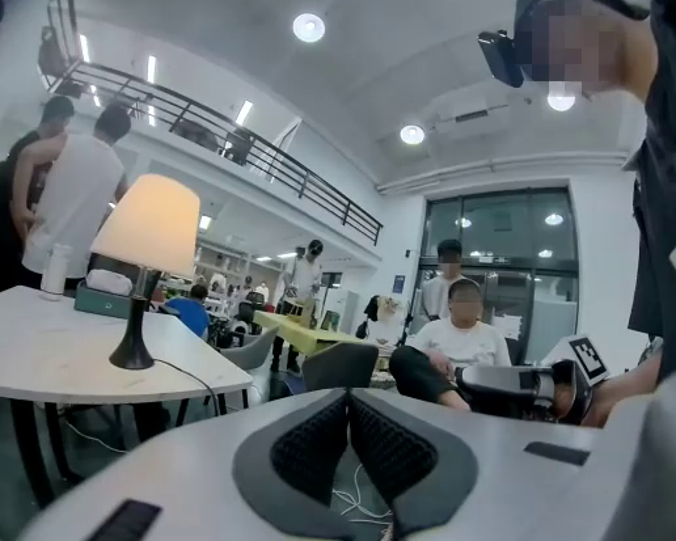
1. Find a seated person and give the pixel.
(457, 341)
